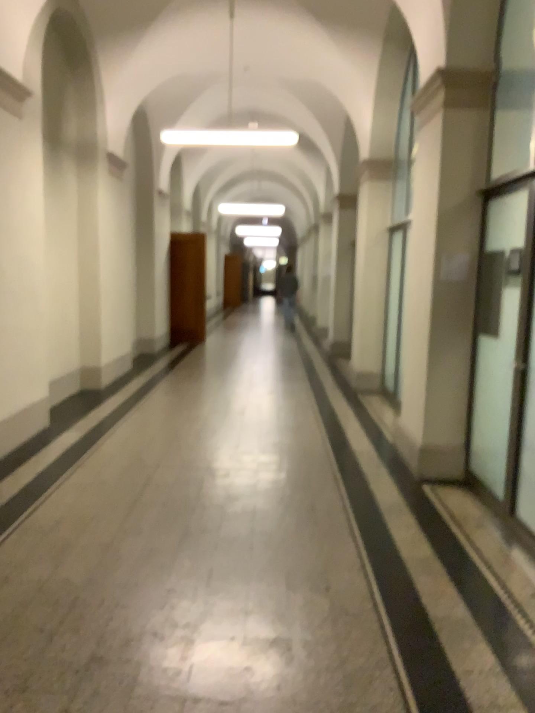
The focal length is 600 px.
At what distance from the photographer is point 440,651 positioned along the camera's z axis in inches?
98.3

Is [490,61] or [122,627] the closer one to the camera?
[122,627]

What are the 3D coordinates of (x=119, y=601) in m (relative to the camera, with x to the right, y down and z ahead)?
(-0.69, 1.15, 2.81)

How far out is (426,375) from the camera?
15.5 feet

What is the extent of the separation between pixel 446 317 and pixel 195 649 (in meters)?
3.06

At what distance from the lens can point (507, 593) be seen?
2982 millimetres

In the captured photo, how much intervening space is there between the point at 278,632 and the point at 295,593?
33cm

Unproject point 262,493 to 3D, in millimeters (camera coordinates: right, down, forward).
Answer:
(-47, 969, 4223)

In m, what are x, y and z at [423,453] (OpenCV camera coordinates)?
(1.20, 0.77, 4.69)

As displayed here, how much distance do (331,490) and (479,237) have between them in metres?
2.23

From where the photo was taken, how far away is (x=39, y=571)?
307 cm

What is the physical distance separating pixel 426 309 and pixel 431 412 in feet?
2.65

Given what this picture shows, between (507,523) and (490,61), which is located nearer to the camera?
(507,523)

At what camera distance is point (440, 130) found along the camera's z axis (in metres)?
4.47

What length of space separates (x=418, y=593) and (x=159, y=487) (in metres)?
2.01

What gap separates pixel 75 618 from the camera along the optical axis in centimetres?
268

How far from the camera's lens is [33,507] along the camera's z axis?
12.7 ft

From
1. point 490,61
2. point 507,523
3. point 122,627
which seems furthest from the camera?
point 490,61

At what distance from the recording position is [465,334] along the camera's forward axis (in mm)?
4574

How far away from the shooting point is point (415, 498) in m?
4.22

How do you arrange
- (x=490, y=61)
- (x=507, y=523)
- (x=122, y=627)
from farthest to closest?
1. (x=490, y=61)
2. (x=507, y=523)
3. (x=122, y=627)

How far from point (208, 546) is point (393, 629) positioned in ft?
3.83
